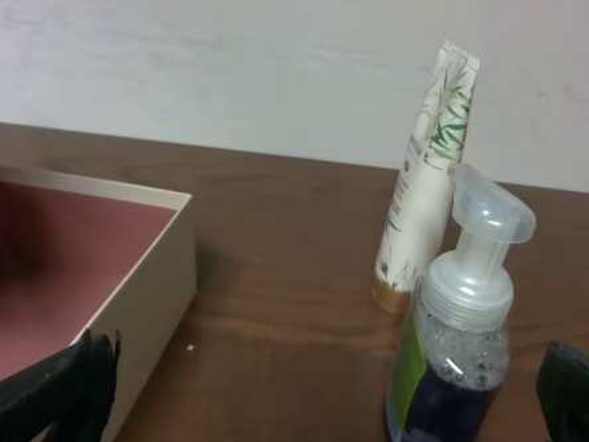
Which is closer: the spot at (305, 244), the spot at (516, 57)? -> the spot at (305, 244)
Which is closer: the spot at (223, 68), the spot at (121, 232)? -> the spot at (121, 232)
Work out how far the spot at (516, 57) is from the spot at (121, 232). In millimetres, please. Roughly is fine. -> 487 millimetres
From this vantage point, how far off is the spot at (231, 167)? In millimetres, please. Roughly is fine. -> 564 millimetres
From where this photo was taken, how far away is the spot at (507, 97)? In millimetres, please. Roughly is fine. -> 534 millimetres
